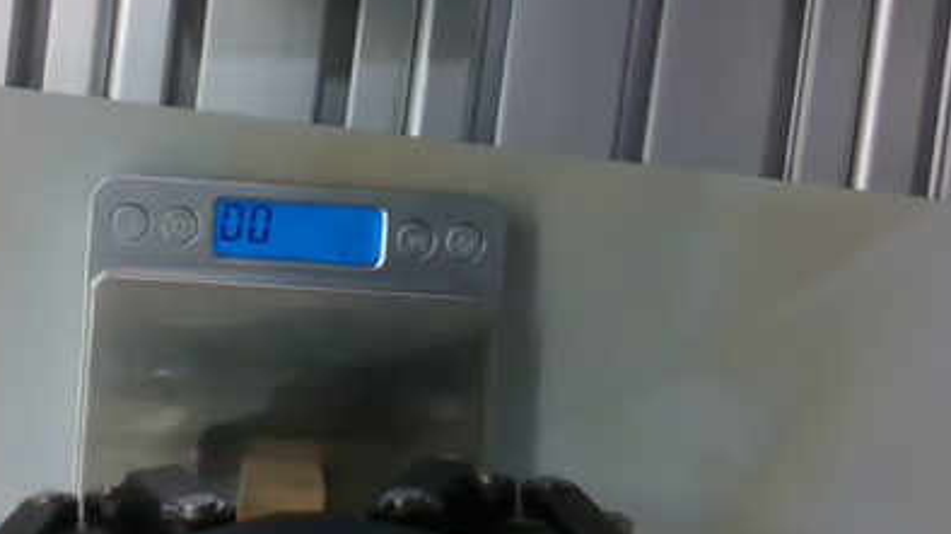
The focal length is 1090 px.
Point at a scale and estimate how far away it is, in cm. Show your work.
Position in the image: (295, 303)
Edges: (85, 333), (488, 358)
Apparent size = sqrt((488 - 85)**2 + (358 - 333)**2) = 404 px
True size ~ 9.9 cm
Distance = focal length * true size / apparent size = 1090 * 9.9 / 404 = 26.7 cm
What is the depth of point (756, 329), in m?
0.285
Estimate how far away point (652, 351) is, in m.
0.284
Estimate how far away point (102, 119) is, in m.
0.277
